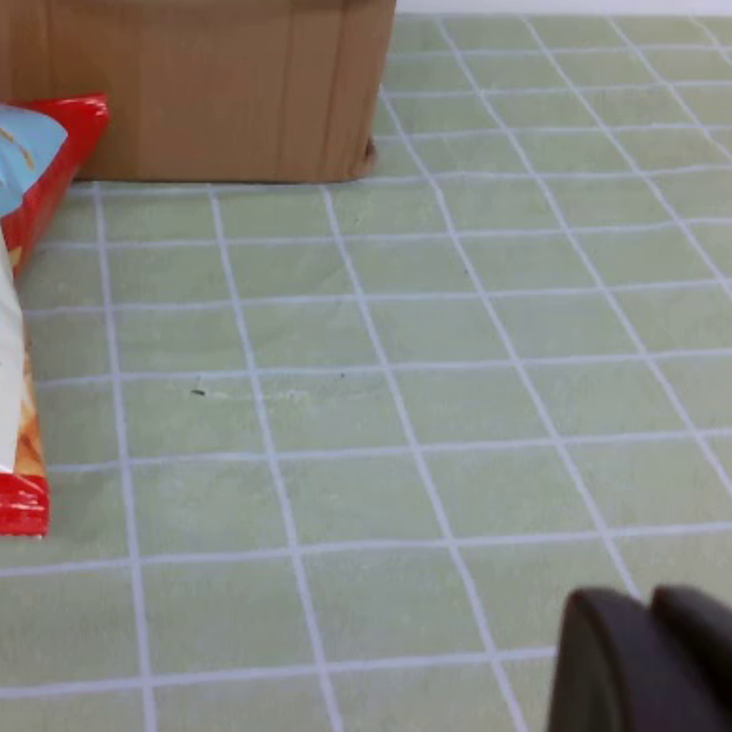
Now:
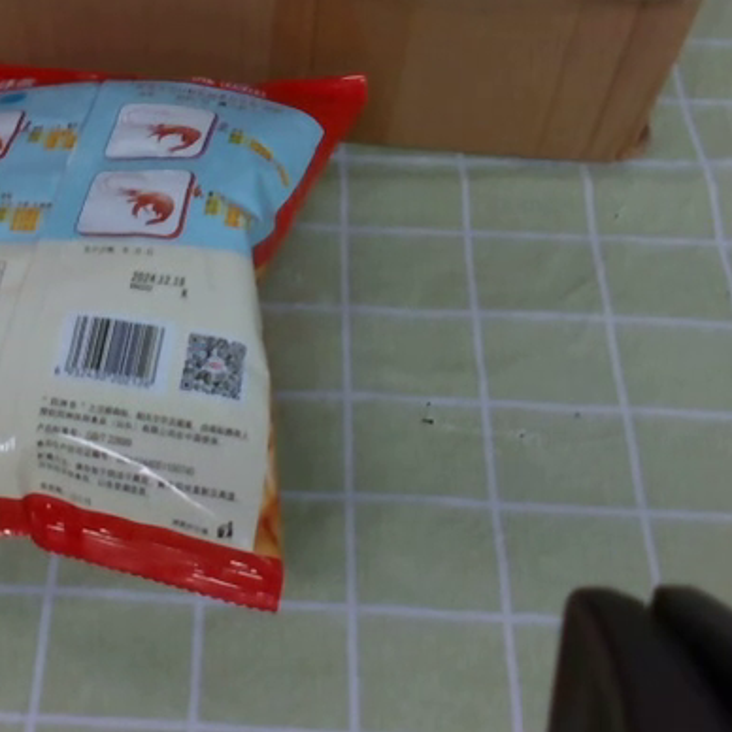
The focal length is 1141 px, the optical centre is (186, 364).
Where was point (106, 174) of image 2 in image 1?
out of view
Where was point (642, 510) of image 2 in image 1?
[414, 446]
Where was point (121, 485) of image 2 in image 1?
out of view
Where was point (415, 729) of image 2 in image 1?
[211, 664]
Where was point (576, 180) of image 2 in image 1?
[316, 195]
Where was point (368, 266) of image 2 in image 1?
[129, 273]
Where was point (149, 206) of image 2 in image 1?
out of view
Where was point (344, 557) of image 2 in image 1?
[123, 517]
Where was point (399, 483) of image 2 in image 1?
[174, 447]
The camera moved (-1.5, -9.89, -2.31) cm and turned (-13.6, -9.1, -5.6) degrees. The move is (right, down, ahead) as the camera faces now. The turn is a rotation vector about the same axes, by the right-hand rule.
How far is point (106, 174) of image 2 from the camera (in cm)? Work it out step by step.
Same point in image 1: out of view, so can't triangulate
Estimated depth ≈ 38.2 cm
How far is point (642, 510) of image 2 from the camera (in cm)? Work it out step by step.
Same point in image 1: (414, 446)
Lens distortion: small
Without the rotation = (414, 446) rotated by (13.6, 9.1, 5.6) degrees = (618, 203)
Shift in y = 203 − 510 = -307 px
Pixels from centre = 203 − 364 = -161 px
Depth = (focal length × move down − pixels from centre × move ahead) / shift = (1141 × (-9.89) − (-161) × (-2.31)) / (-307) = (-11284.49 − 371.91) / (-307) = -11656.4 / (-307) = 38.0 cm
